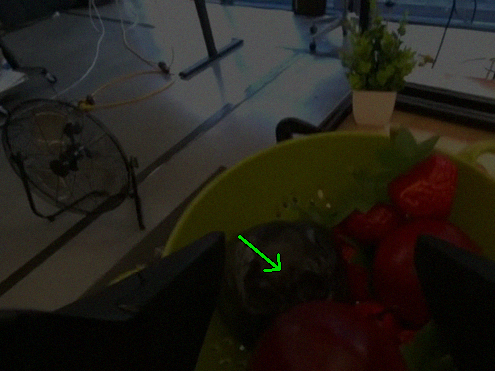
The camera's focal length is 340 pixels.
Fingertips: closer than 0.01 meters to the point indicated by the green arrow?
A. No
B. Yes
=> A
